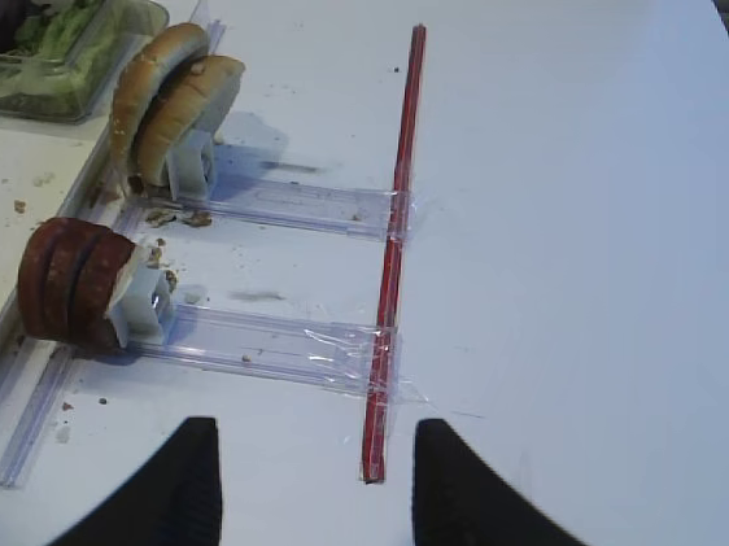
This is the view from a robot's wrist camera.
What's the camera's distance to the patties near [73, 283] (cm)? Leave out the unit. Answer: 29.3
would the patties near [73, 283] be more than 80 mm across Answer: No
